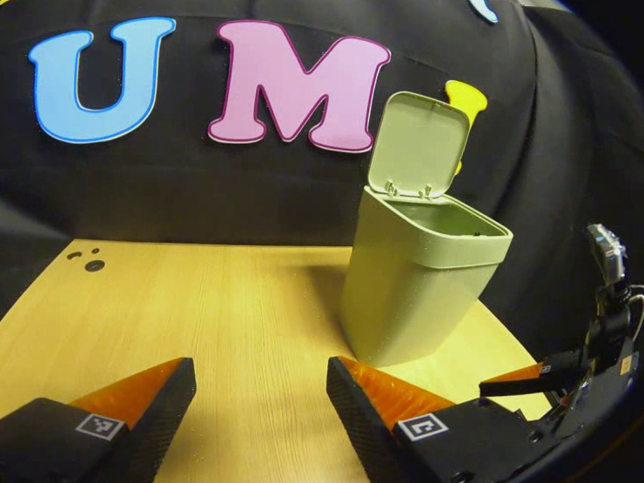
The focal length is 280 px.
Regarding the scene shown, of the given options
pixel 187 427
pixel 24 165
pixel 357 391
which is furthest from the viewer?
pixel 24 165

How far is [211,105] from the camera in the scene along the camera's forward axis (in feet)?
1.413

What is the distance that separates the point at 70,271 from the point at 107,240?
5.79 inches

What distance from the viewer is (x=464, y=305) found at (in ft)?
1.243

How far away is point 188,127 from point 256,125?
132 millimetres

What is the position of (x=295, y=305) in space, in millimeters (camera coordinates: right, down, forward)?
(-47, 138, 520)

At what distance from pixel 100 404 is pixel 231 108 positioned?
0.529 meters

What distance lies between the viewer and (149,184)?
49.0cm

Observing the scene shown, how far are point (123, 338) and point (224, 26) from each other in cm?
65.4

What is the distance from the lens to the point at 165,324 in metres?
0.394

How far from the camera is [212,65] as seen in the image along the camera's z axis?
0.384 meters

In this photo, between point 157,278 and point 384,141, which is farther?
point 157,278

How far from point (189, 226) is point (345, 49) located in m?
0.569

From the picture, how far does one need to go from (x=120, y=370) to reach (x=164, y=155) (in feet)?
1.486

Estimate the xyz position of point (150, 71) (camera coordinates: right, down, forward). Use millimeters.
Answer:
(-286, -356, 342)

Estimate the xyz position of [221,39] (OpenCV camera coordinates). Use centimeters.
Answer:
(-15.2, -42.2, 35.8)

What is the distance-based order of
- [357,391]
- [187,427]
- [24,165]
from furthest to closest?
1. [24,165]
2. [187,427]
3. [357,391]

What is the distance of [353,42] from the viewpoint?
43.2 cm

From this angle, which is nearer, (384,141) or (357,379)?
(357,379)

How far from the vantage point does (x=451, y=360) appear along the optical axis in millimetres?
435

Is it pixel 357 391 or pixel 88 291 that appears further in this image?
pixel 88 291

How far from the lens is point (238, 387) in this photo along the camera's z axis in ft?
1.067

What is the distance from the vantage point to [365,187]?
1.464 ft
